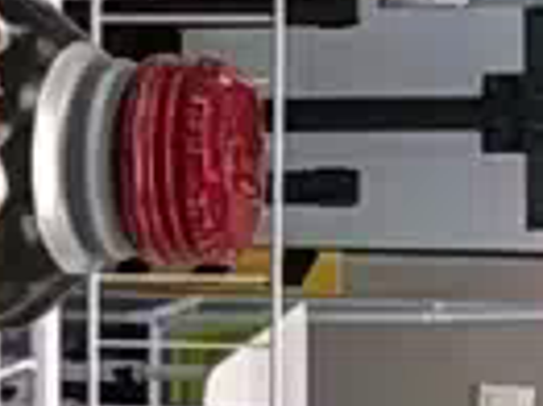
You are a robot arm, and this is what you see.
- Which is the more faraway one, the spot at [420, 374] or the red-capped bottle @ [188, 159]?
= spot at [420, 374]
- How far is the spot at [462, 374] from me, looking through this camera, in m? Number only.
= 2.00
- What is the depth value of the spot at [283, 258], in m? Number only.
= 2.09
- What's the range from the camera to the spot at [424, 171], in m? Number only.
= 2.04
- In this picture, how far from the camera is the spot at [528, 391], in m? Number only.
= 1.96
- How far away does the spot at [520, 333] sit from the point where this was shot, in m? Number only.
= 1.96
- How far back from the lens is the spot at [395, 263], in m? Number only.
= 2.06
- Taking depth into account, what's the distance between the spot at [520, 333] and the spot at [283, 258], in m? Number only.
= 0.56
